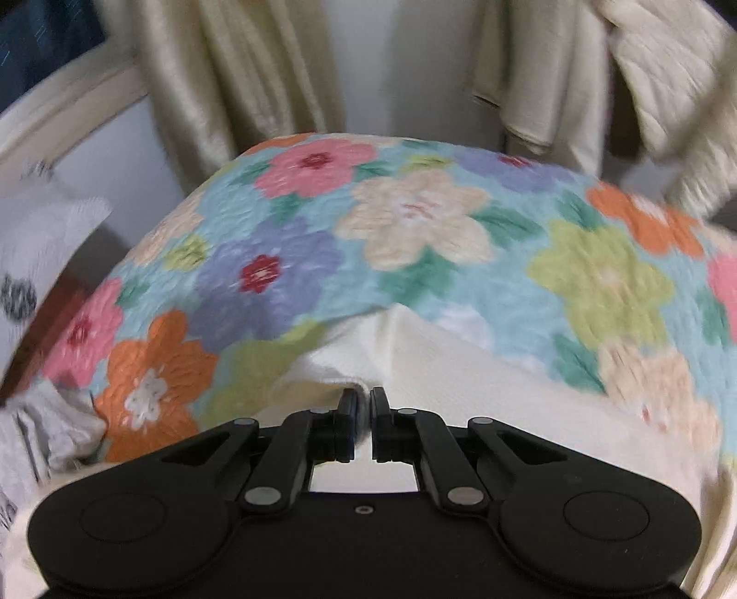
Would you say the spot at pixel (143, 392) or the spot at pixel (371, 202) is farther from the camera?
spot at pixel (371, 202)

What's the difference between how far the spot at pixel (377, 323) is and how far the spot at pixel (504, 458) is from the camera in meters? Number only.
0.167

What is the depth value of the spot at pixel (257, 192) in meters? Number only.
0.416

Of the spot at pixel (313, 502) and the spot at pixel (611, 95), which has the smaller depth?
spot at pixel (313, 502)

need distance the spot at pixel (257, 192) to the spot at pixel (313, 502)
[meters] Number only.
0.426

